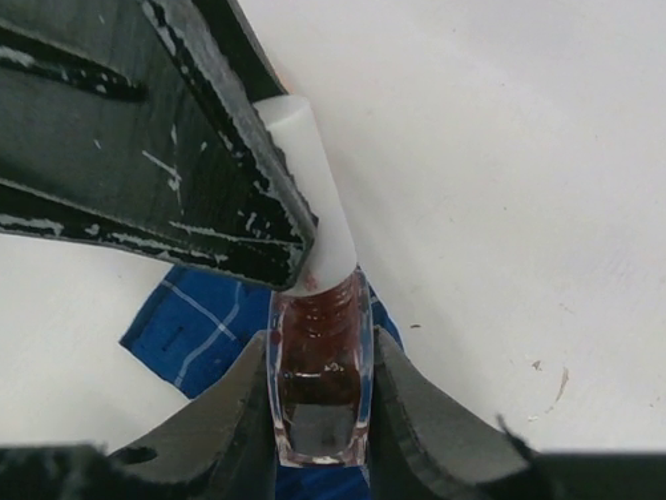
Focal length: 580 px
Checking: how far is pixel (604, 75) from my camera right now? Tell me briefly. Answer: About 36.6 centimeters.
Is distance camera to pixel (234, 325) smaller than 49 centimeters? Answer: Yes
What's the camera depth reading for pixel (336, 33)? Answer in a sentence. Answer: That's 39.7 centimeters.
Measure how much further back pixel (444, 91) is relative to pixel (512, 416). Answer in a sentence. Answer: The gap is 7.1 centimeters.
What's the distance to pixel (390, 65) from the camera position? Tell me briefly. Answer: Somewhere near 38.4 centimeters.
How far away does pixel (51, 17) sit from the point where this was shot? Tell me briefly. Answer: Somewhere near 6.9 centimeters.
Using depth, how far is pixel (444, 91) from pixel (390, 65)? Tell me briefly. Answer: Approximately 4.1 centimeters.
